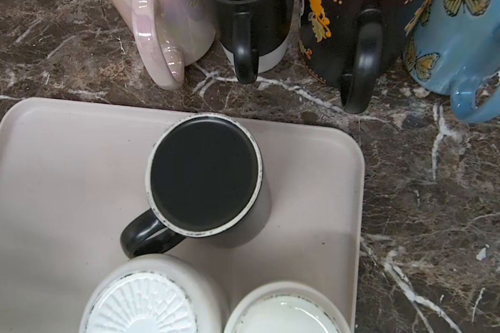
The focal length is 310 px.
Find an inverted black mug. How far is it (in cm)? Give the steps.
Position in the image: (205, 179)
Opposite edges: (184, 118), (197, 238)
Size in pixels = √((197 − 184)² + (238 − 118)²) = 121 px
Physical size ≈ 7.7 cm
Distance from the camera = focal length × physical size / size in pixels = 310 × 7.7 / 121 = 19.7 cm
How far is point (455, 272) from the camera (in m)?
0.258
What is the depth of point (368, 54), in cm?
20.8
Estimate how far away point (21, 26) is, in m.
0.386
